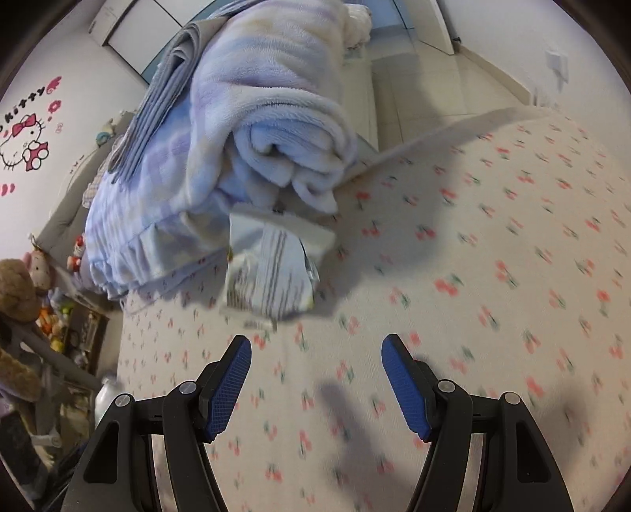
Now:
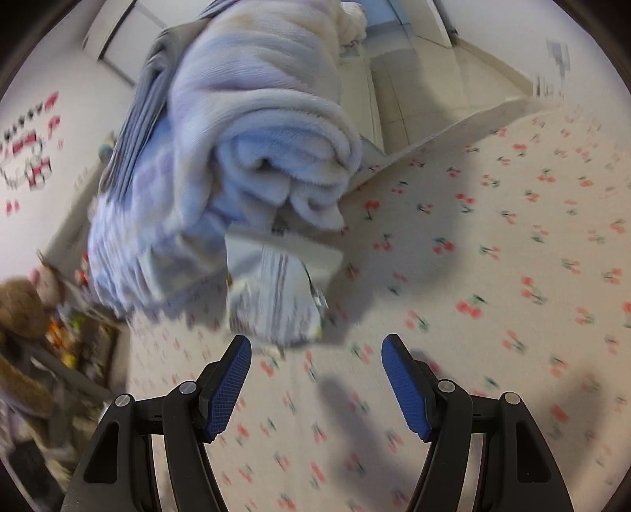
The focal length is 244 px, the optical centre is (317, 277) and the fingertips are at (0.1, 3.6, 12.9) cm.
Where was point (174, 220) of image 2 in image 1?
[181, 199]
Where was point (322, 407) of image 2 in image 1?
[310, 376]
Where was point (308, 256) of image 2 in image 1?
[304, 234]
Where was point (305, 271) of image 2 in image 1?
[301, 246]
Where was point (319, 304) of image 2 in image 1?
[312, 277]
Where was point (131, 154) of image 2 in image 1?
[144, 135]
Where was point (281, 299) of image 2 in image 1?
[277, 272]
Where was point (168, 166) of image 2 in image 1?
[181, 147]
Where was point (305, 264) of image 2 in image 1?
[302, 240]
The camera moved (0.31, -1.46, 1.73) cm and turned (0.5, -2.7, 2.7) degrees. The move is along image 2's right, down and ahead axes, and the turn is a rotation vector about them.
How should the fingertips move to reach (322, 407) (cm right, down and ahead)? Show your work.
Same point in image 1: (310, 376)
Lens distortion: too large to triangulate
Depth ≈ 14.2 cm
Right of the camera ≈ 0.3 cm
Down from the camera ≈ 8.5 cm
Offset = (right, down, depth) - fingertips = (0.3, 8.5, 14.2) - (0.1, 3.6, 12.9) = (0.2, 4.9, 1.3) cm
Is that point where the fingertips would close? no
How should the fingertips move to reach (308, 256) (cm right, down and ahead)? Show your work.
Same point in image 1: (304, 234)
Lens distortion: too large to triangulate
Depth ≈ 14.0 cm
Right of the camera = (x - centre x) * depth / focal length = (308 - 317) * 14.0 / 244 = -0.5 cm
Down from the camera = (y - centre y) * depth / focal length = (256 - 277) * 14.0 / 244 = -1.2 cm
Offset = (right, down, depth) - fingertips = (-0.5, -1.2, 14.0) - (0.1, 3.6, 12.9) = (-0.6, -4.8, 1.1) cm
Is that point where the fingertips would close? no
